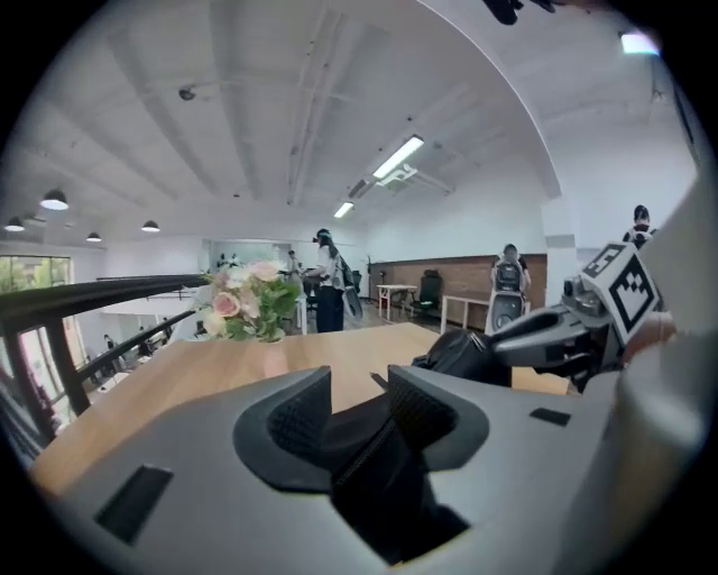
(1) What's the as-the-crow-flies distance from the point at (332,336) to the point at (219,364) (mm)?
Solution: 457
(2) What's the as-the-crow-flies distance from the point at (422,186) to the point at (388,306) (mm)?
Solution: 2792
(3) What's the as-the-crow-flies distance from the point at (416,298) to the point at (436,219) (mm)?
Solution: 1834
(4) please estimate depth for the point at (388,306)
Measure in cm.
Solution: 375.5
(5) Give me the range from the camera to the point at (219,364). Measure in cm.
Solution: 41.1
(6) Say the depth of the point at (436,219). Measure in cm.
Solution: 333.2
